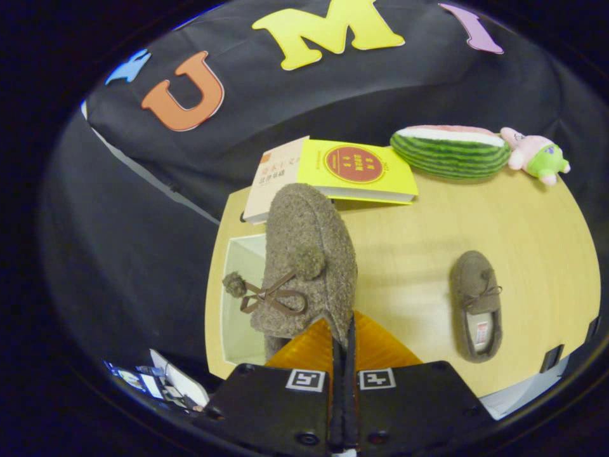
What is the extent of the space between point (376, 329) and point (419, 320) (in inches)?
10.86

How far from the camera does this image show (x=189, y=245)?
0.91m

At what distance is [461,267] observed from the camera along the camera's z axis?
0.27 meters

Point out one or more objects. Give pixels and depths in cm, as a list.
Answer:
- yellow book [355, 171]: 41.7 cm
- storage box [243, 336]: 34.1 cm
- watermelon-slice plush [450, 151]: 31.1 cm
- pale book [276, 176]: 51.0 cm
- bench [412, 254]: 37.0 cm
- fuzzy brown slipper [309, 254]: 12.8 cm

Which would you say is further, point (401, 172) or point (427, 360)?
point (401, 172)

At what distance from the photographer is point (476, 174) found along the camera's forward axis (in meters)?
0.32

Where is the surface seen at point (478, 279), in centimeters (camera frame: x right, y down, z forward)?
(27.5, 9.6, 22.9)

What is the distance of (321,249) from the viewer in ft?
0.43

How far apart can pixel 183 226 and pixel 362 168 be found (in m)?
0.89

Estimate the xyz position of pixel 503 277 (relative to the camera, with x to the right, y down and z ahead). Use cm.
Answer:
(37.7, 11.2, 23.9)

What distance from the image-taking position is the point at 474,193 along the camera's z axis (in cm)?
35.8

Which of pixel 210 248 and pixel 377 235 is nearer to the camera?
pixel 377 235

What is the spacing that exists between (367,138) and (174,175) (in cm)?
84.5

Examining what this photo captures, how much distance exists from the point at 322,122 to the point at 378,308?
610 millimetres

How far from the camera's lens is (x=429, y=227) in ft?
1.24

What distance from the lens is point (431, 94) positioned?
1.280ft

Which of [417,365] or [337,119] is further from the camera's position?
[337,119]

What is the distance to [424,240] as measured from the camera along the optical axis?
1.214ft
